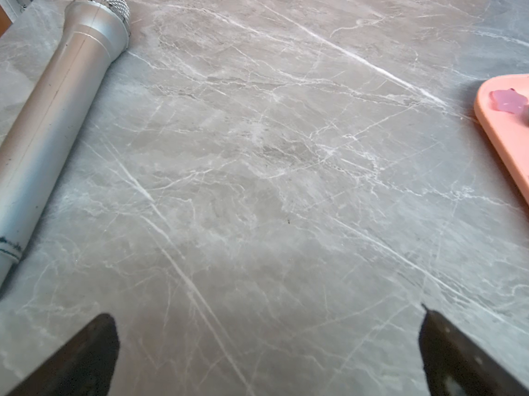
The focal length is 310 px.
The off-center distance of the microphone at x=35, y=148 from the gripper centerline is 0.134 m left.
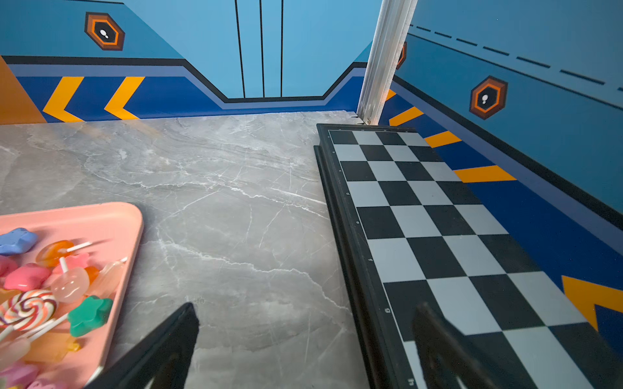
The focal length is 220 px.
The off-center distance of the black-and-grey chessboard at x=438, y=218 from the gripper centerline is 0.128 m right.
